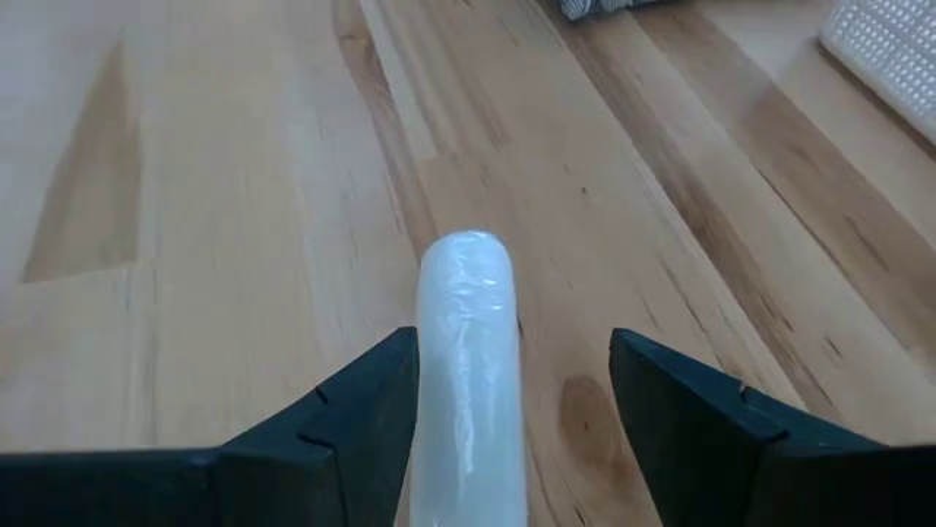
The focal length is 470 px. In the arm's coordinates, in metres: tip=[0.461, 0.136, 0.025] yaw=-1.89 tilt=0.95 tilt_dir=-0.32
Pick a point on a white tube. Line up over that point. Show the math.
White tube: at (468, 388)
Where the gripper would land: (515, 361)
Error right in the image ≈ -0.012 m
Error up in the image ≈ -0.007 m
Image right, in the arm's axes = (cos(yaw), sin(yaw)) = (cos(-1.89), sin(-1.89)) = (-0.314, -0.949)
Image up, in the arm's axes = (-sin(yaw), cos(yaw)) = (0.949, -0.314)
Move = error right × image right + error up × image up = -0.012 × (-0.314, -0.949) + (-0.007) × (0.949, -0.314) = (-0.003, 0.014) m
Goal = tip + move = (0.461, 0.136) + (-0.003, 0.014) = (0.458, 0.150) m
Length of the move = √((-0.003)² + 0.014²) = 0.014 m
Lined up before moving (within 0.02 m)? 0.014 < 0.02, so yes
